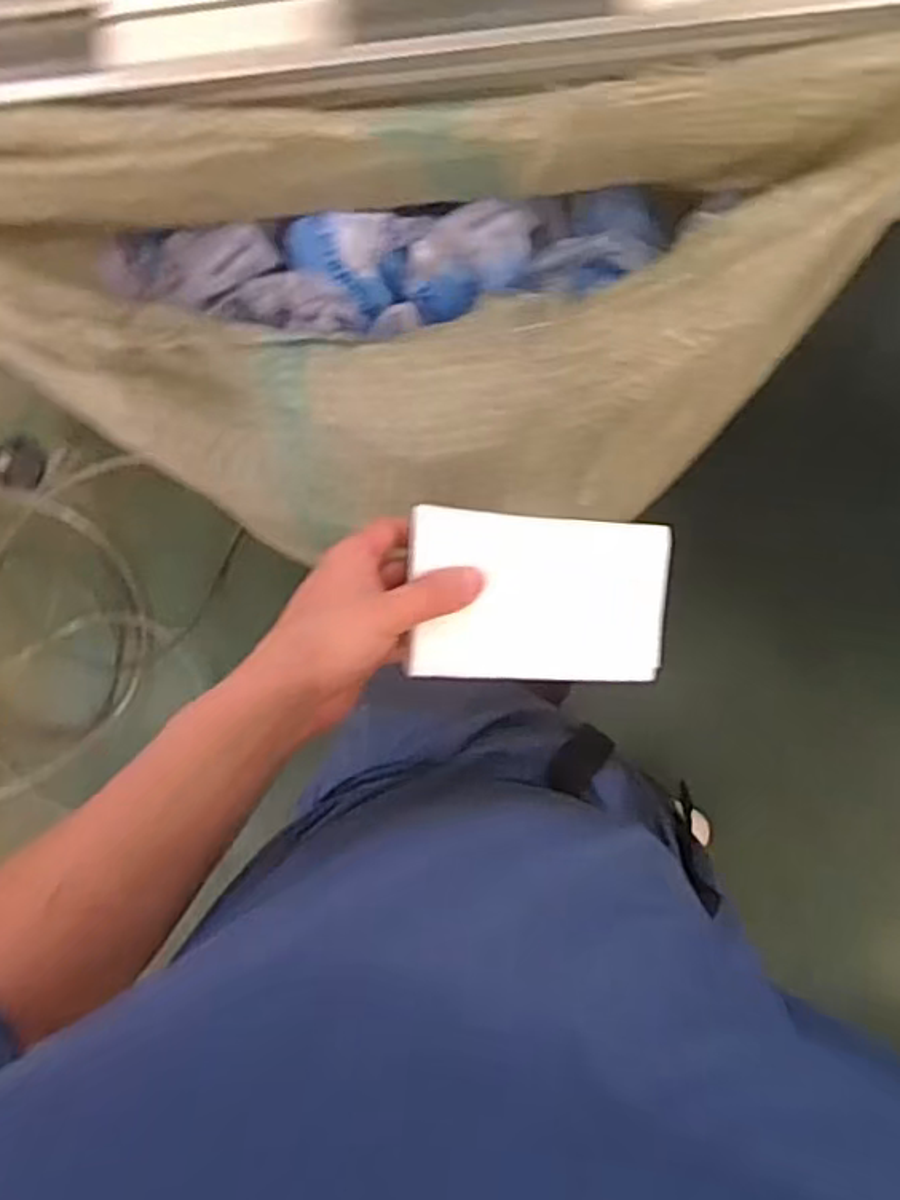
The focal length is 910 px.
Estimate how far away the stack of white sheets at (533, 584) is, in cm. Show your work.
Endpoints: (407, 577), (667, 592)
Actual span ≈ 14.1 cm
Apparent span = √((667 − 407)² + (592 − 577)²) = 260 px
Depth = focal length × actual span ÷ apparent span = 910 × 14.1 ÷ 260 = 49.4 cm
